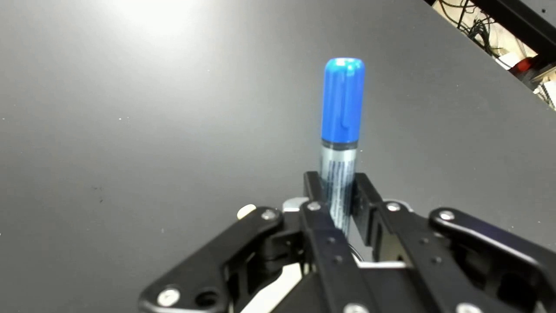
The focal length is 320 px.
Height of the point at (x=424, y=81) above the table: 0.0 inches
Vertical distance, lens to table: 12.4 inches
